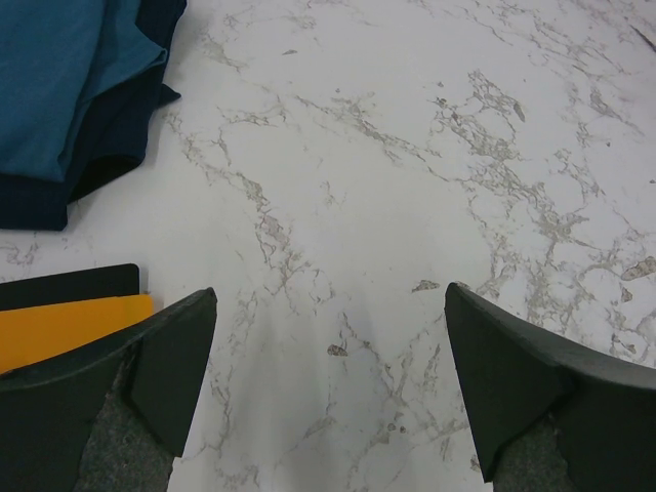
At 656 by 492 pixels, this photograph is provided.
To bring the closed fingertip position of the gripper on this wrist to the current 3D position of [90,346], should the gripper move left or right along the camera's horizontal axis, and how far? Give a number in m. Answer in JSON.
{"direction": "left", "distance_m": 0.055}

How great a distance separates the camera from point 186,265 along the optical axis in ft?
0.777

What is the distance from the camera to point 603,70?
31.6cm

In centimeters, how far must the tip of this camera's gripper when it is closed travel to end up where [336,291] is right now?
7.9

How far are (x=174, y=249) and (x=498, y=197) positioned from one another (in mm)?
205

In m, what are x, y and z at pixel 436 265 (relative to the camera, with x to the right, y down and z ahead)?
(0.060, 0.011, 0.234)

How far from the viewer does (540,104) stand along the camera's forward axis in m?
0.298

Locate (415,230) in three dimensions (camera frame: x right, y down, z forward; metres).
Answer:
(0.050, -0.011, 0.247)

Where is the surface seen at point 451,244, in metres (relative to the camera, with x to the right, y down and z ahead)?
(0.071, -0.002, 0.241)

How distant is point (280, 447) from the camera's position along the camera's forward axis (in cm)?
19.0

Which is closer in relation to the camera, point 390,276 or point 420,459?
point 420,459

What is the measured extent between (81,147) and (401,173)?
0.202 meters

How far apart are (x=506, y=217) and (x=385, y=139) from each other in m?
0.097

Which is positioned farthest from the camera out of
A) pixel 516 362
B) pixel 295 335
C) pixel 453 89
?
pixel 453 89

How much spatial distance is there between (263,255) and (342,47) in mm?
202

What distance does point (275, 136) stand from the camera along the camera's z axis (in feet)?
0.937

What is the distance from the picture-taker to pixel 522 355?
9.0cm

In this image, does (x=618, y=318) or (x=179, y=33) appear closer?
(x=618, y=318)

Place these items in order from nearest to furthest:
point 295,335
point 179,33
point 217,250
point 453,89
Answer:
point 295,335, point 217,250, point 453,89, point 179,33

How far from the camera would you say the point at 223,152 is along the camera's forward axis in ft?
0.918

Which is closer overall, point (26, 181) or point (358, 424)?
point (358, 424)

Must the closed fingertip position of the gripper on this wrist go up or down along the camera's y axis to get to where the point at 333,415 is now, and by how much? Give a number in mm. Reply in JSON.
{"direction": "down", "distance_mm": 64}

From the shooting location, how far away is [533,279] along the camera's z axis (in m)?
0.229

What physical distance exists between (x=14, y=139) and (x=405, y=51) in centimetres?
28.1

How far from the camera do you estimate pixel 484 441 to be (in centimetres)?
11.3

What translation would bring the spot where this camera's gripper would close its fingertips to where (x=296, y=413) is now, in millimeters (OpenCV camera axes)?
(-16, 63, 47)

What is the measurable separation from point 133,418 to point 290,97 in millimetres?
264
